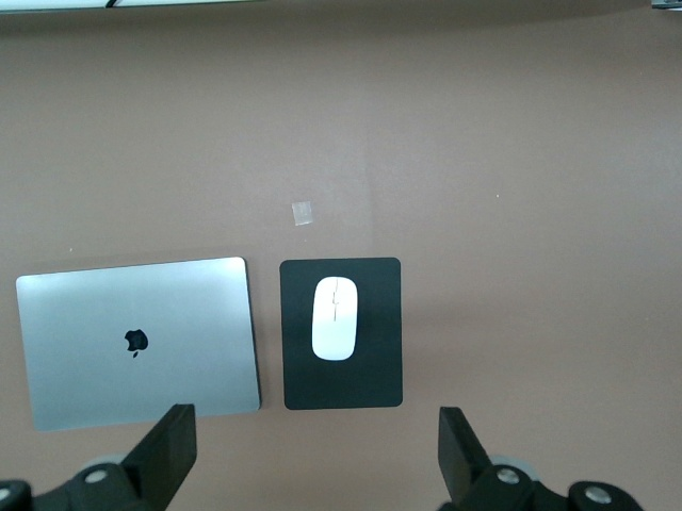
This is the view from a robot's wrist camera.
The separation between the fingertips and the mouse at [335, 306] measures 0.377 m.
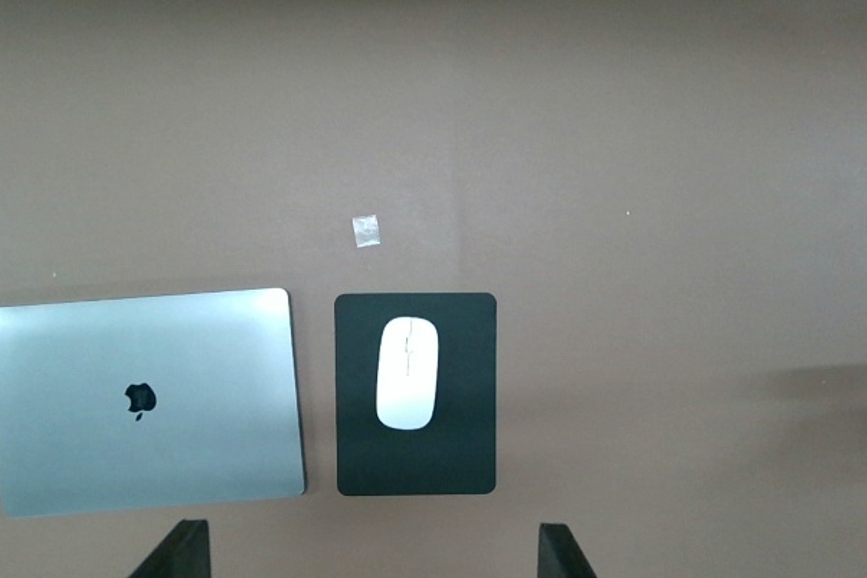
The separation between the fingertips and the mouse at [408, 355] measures 0.384 m.
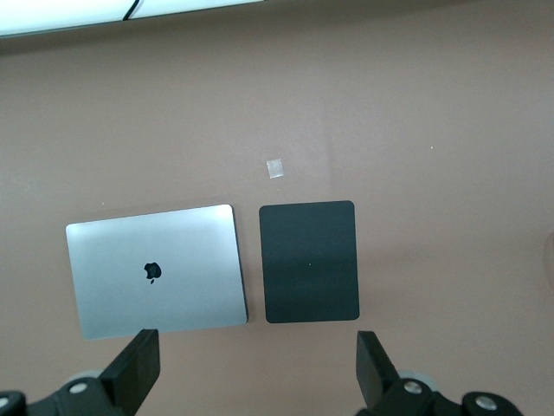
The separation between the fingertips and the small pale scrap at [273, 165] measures 0.434 m.
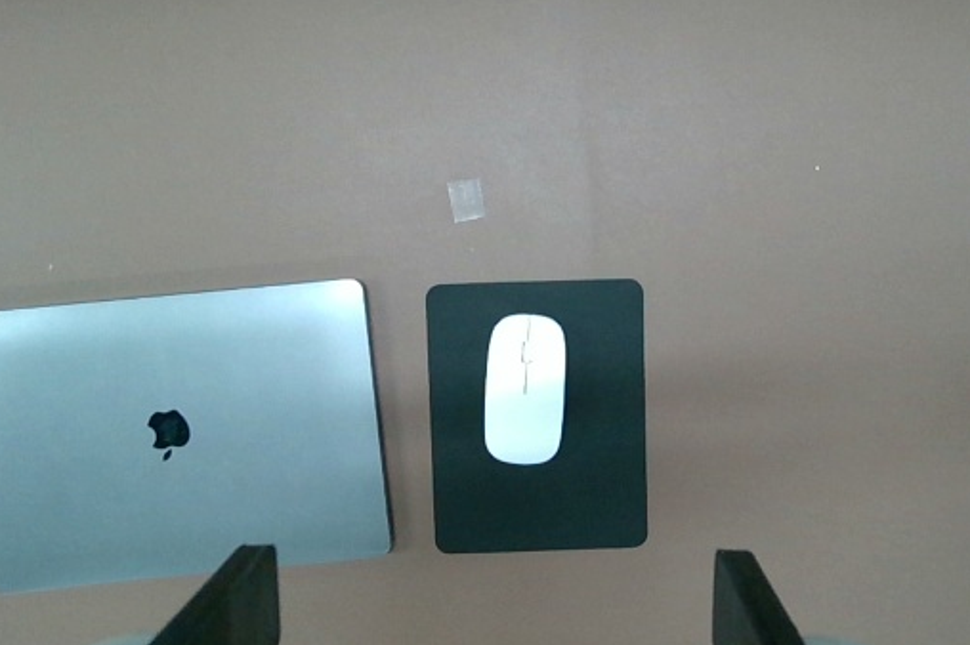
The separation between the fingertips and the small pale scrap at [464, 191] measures 0.413 m.
